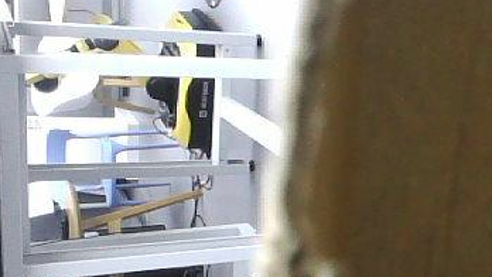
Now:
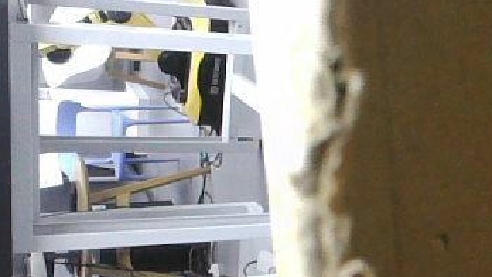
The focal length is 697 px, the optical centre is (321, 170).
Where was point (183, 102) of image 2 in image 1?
[172, 126]
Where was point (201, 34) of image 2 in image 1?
[189, 59]
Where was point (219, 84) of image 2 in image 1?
[208, 107]
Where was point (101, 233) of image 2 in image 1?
[93, 261]
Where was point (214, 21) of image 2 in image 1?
[201, 46]
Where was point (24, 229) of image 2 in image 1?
[15, 259]
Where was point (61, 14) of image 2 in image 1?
[48, 44]
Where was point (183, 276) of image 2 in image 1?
out of view
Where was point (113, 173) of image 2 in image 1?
[105, 199]
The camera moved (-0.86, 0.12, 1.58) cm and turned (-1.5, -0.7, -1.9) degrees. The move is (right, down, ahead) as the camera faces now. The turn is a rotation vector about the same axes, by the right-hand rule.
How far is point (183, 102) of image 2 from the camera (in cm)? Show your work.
Match in image 1: (172, 126)
Lens distortion: small
Corrected for the turn = (172, 126) rotated by (1.5, 0.7, 1.9) degrees = (182, 103)
Shift in x = 182 - 183 = -1 px, too small to triangulate
Depth ≈ 371.7 cm
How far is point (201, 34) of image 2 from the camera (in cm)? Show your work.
Match in image 1: (189, 59)
Lens distortion: small
Corrected for the turn = (189, 59) rotated by (1.5, 0.7, 1.9) degrees = (201, 36)
Shift in y = 36 - 34 = 2 px, too small to triangulate
Depth ≈ 195.6 cm
